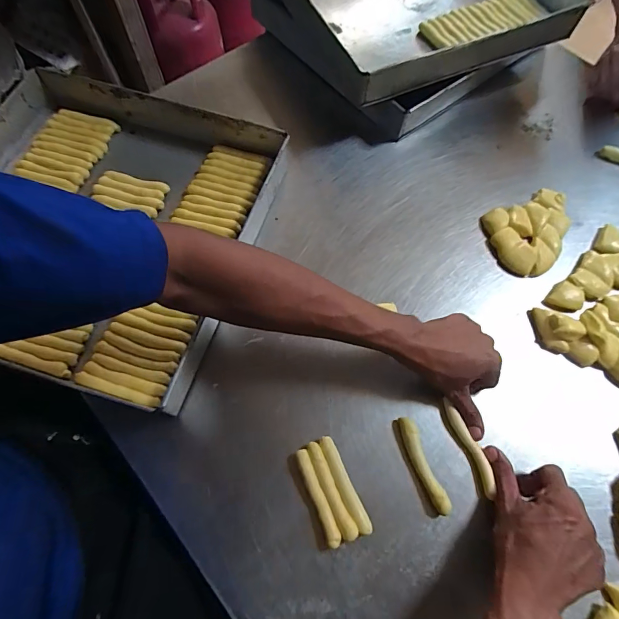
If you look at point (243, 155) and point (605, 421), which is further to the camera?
point (243, 155)

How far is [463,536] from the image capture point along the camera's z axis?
424 mm

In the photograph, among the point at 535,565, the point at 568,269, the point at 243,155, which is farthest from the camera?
the point at 243,155

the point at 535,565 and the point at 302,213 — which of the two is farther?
the point at 302,213

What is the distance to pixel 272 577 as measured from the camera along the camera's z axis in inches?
15.41

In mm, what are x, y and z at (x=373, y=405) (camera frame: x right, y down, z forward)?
(76, 114, 462)

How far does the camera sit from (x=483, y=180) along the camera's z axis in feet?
1.977

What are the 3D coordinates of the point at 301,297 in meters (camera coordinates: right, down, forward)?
(-0.008, -0.011, 0.363)

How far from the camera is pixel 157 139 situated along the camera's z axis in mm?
622

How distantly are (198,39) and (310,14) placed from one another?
3.510 ft

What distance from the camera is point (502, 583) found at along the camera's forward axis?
0.336m

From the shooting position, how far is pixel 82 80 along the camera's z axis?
1.967 feet

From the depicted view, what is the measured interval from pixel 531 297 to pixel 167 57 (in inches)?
60.72

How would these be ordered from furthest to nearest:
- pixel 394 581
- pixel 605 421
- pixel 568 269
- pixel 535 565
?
pixel 568 269, pixel 605 421, pixel 394 581, pixel 535 565

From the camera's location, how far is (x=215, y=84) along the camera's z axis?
68.0cm

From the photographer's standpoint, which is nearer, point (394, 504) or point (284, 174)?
point (394, 504)

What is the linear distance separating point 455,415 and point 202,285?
320 mm

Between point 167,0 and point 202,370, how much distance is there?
1571 mm

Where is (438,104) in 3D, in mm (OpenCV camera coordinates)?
(207, -328, 622)

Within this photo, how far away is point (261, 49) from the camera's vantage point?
712 millimetres

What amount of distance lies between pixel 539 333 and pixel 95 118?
72.2 cm

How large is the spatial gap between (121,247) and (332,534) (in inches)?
13.27

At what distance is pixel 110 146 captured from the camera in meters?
0.615
